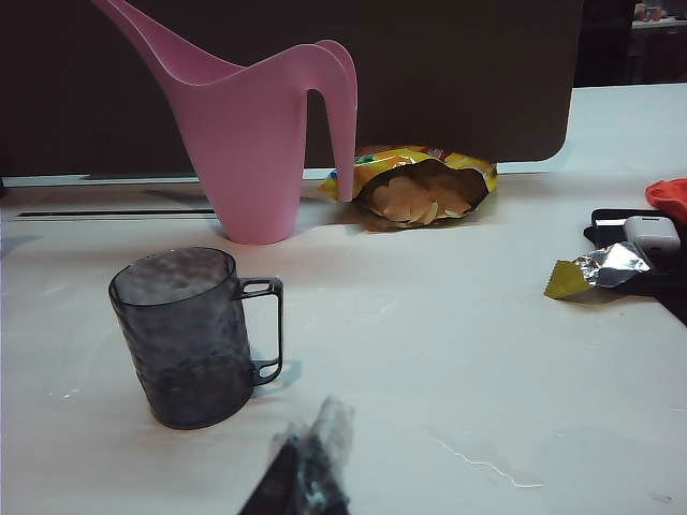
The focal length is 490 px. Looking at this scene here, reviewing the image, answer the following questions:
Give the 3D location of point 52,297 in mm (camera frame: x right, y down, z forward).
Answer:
(-300, 42, 494)

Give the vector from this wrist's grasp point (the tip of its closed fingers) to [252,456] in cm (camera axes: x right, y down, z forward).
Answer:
(-5.0, 8.5, 20.4)

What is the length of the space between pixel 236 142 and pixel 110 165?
41.1cm

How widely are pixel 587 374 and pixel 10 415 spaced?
1.336 ft

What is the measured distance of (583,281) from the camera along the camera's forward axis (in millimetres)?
409

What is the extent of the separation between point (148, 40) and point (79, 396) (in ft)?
1.23

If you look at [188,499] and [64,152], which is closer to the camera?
[188,499]

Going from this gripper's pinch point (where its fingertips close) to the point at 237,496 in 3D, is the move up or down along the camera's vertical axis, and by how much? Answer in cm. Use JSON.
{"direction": "down", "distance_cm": 9.8}

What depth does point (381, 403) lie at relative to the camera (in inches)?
12.99

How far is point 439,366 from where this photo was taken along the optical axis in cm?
36.1

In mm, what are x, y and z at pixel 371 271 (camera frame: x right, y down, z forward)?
(23, 16, 497)

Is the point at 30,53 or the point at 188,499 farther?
the point at 30,53

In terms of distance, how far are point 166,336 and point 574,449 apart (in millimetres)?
248

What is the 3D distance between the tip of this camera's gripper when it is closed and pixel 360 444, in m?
0.22

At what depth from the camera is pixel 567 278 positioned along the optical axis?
1.375 ft

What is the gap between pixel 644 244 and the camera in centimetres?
44.5

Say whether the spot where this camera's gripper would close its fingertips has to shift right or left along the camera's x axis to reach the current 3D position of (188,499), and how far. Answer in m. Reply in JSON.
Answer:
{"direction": "left", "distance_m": 0.082}

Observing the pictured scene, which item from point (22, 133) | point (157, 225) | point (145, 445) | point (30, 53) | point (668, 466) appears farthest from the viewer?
point (22, 133)

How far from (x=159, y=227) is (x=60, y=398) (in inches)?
12.53

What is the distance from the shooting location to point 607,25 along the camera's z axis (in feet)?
9.16

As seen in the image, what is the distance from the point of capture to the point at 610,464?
0.28 m

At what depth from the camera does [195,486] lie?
0.928 feet

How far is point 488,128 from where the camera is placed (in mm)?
702

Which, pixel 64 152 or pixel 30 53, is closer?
pixel 30 53

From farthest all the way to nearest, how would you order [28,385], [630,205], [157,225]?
[157,225], [630,205], [28,385]

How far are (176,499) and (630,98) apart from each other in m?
1.28

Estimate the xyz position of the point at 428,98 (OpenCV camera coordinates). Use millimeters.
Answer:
(112, -223, 690)
